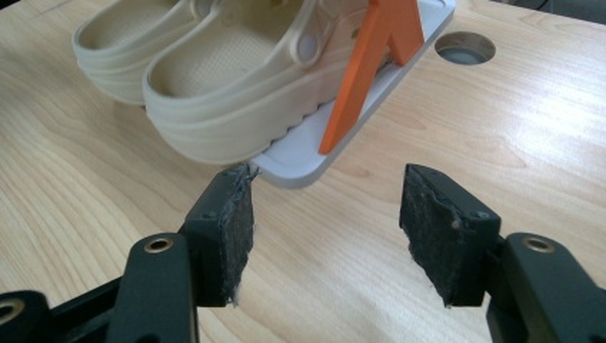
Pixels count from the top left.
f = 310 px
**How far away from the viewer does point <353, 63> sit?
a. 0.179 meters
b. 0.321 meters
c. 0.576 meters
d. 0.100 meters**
a. 0.179 meters

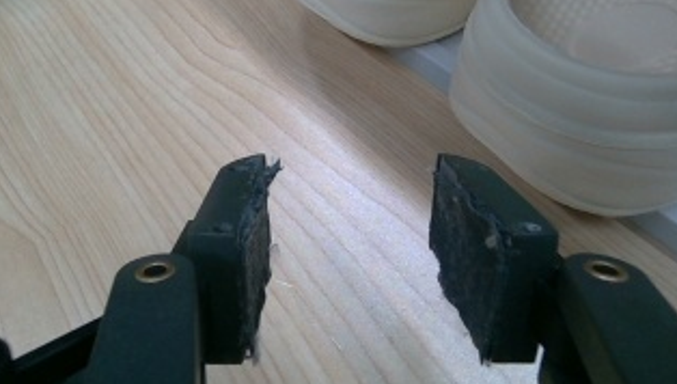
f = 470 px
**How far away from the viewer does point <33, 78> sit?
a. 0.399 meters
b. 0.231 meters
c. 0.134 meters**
b. 0.231 meters

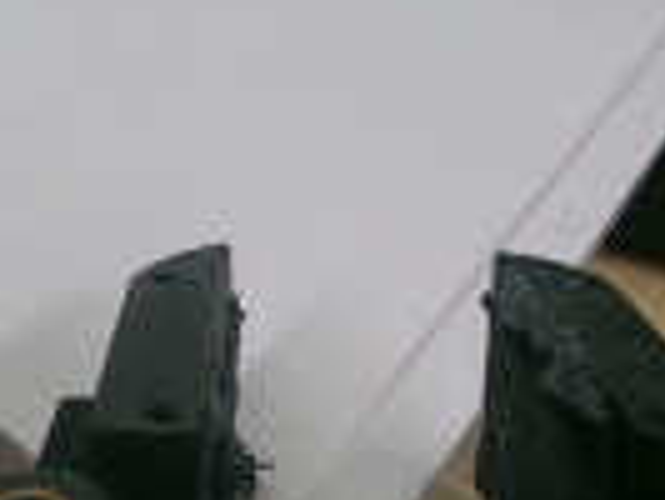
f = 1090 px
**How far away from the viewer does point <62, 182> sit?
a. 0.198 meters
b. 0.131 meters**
b. 0.131 meters

